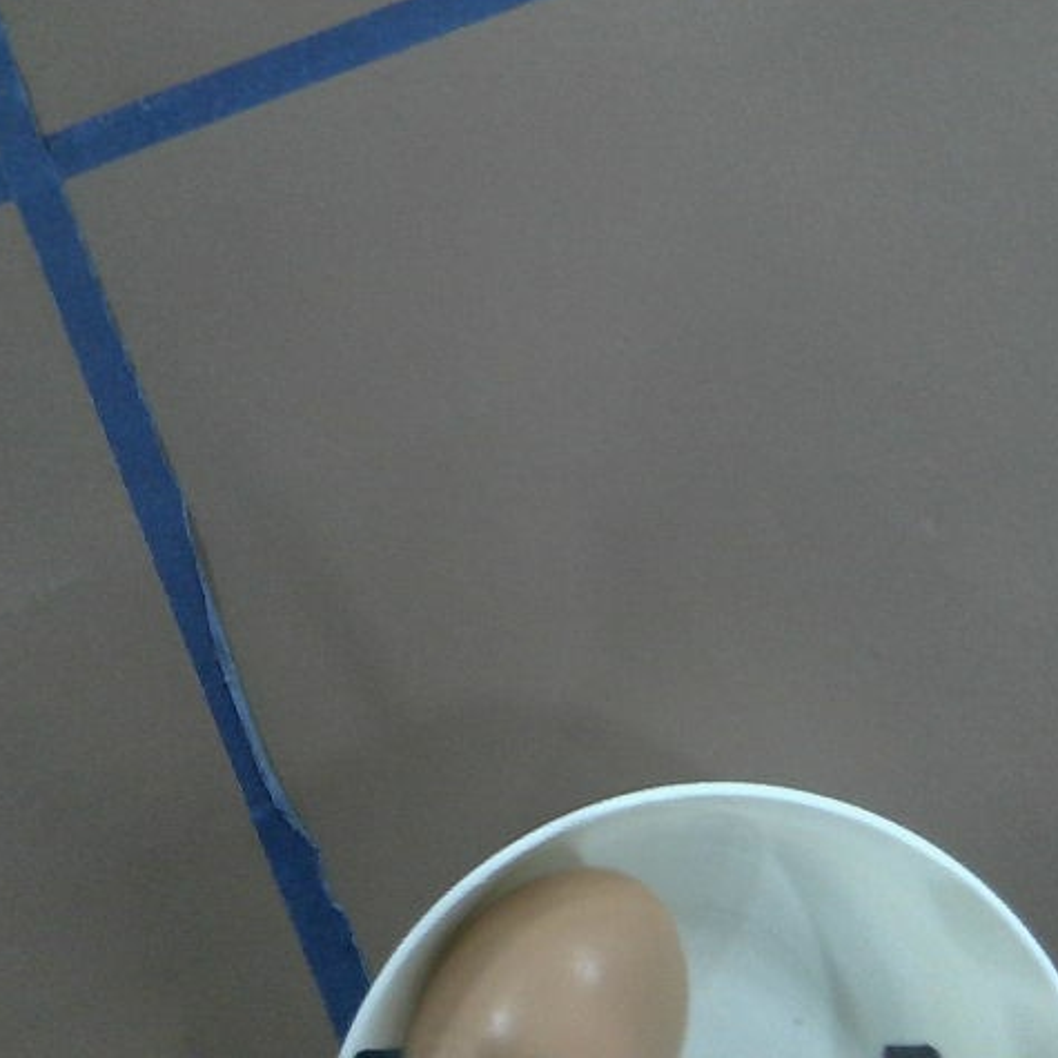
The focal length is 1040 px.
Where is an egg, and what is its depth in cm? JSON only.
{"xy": [557, 970], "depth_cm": 16.5}
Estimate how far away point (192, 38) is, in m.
0.214
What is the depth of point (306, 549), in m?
0.207
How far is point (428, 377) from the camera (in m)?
0.210
